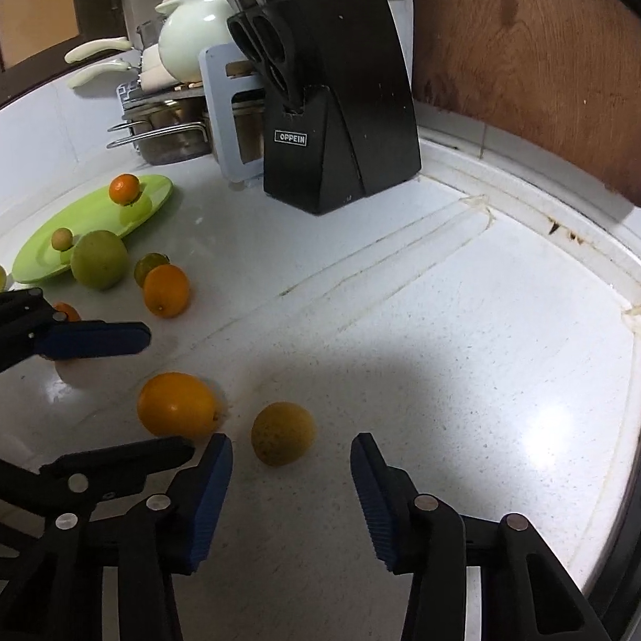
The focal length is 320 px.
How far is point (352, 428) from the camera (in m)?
0.148
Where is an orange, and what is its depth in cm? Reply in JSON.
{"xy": [174, 404], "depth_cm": 13.2}
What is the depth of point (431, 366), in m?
0.165
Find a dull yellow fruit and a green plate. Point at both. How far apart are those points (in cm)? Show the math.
Dull yellow fruit: at (285, 427), depth ≈ 12.8 cm
Green plate: at (37, 262), depth ≈ 27.6 cm
Gap in the image plane ≈ 31.8 cm
Depth gap = 27.6 - 12.8 = 14.8 cm
Total distance = √(gap in the image plane² + depth gap²) = √(31.8² + 14.8²) = 35.1 cm
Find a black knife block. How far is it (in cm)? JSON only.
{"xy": [340, 129], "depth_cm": 21.3}
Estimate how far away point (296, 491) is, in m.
0.132
